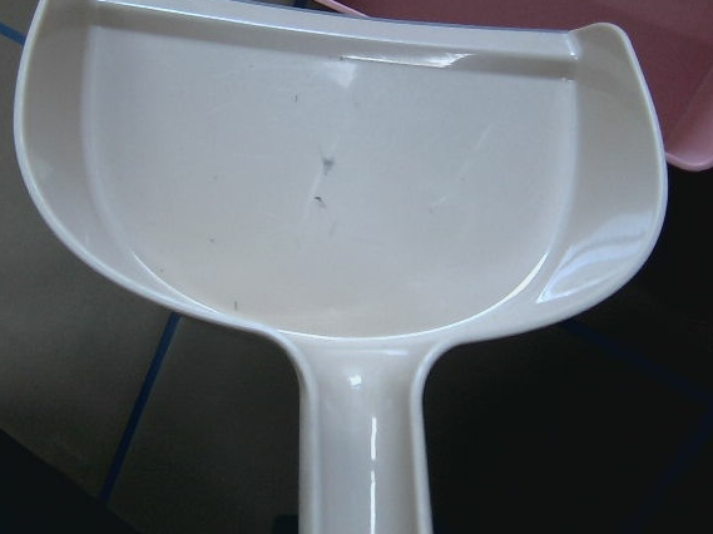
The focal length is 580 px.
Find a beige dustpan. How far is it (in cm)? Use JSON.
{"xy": [330, 197], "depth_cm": 22.8}
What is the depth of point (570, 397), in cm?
42.5
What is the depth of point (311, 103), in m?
0.236
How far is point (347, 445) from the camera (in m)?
0.134
